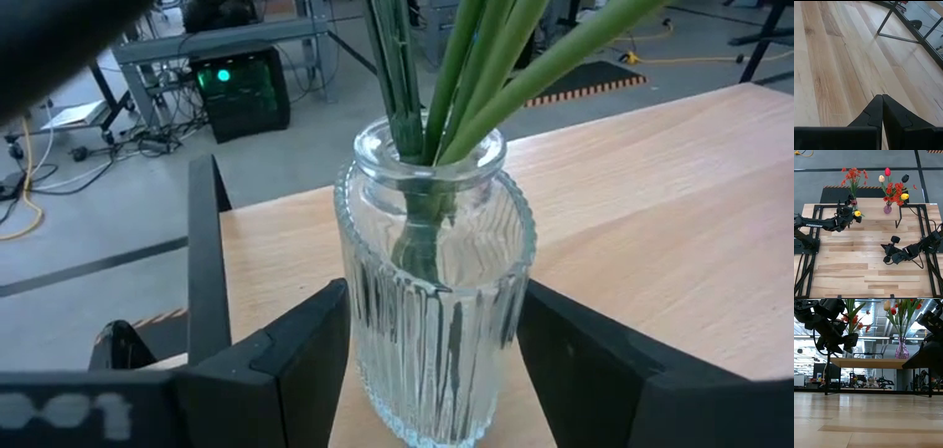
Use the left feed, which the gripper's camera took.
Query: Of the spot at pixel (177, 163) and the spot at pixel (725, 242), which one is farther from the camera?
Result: The spot at pixel (177, 163).
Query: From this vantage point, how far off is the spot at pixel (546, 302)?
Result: 0.088 m.
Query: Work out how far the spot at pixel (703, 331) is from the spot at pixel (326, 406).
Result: 0.139 m.
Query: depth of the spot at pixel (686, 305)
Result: 0.153 m.
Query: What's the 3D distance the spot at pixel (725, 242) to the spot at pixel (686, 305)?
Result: 0.050 m.
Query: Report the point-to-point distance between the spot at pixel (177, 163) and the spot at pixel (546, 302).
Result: 2.669 m.
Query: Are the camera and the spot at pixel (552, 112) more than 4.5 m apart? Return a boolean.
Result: False
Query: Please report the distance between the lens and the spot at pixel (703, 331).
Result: 0.144 m.
